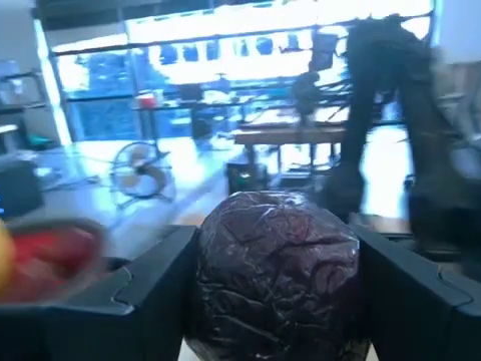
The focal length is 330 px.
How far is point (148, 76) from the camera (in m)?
4.29
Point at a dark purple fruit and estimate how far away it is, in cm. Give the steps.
Pixel: (277, 263)
Endpoints: (196, 275), (359, 275)
Size in the image = 359 - 196 = 163 px
Real size ≈ 4.3 cm
Distance = focal length * real size / size in the image = 330 * 4.3 / 163 = 8.7 cm
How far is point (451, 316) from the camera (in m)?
0.06
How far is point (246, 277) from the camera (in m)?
0.08
